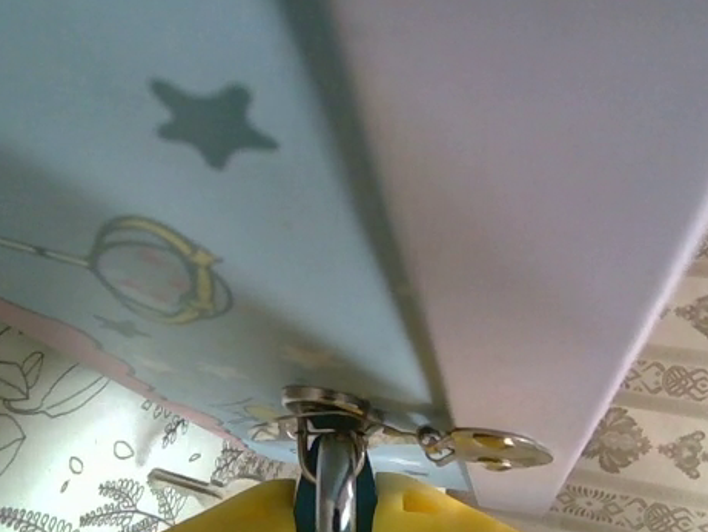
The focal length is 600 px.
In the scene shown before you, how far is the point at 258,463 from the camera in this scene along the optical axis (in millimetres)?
180

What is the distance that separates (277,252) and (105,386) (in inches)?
2.98

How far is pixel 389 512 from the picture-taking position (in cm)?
7.8

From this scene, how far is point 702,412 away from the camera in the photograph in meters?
0.607

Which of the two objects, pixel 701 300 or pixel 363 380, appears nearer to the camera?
pixel 363 380

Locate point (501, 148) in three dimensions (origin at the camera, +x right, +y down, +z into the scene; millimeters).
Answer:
(9, -7, 39)

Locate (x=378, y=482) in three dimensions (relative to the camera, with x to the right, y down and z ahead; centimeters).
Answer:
(0.4, 3.2, 8.8)

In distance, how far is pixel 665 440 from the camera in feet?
2.012

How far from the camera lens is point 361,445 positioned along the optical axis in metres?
0.080

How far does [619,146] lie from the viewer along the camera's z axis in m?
0.038

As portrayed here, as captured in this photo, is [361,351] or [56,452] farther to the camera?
[56,452]

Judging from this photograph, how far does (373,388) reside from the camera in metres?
0.075

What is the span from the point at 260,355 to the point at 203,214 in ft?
0.094

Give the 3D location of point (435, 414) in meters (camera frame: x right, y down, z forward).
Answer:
(0.011, 0.020, 0.080)

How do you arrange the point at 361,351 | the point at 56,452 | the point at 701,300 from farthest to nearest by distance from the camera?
the point at 701,300, the point at 56,452, the point at 361,351

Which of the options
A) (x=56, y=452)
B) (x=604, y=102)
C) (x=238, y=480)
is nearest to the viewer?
(x=604, y=102)

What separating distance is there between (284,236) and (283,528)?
0.043 m

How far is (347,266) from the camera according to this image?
0.171 feet

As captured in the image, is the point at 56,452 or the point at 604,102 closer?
the point at 604,102

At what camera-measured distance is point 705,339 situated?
2.008 ft

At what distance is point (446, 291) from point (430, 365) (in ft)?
0.052

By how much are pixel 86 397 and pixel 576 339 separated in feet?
0.286
